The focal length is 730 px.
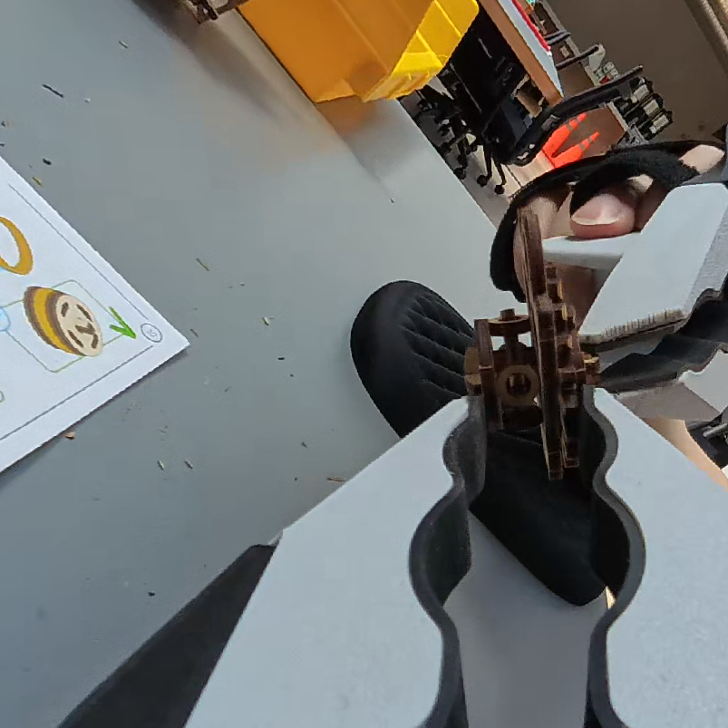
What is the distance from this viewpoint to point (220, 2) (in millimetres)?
439

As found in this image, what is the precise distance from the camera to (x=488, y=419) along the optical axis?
14.8 cm

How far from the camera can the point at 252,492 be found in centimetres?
22.5

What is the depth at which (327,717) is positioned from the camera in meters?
0.071

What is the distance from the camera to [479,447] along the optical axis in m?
0.127

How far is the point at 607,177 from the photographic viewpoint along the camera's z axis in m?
0.231
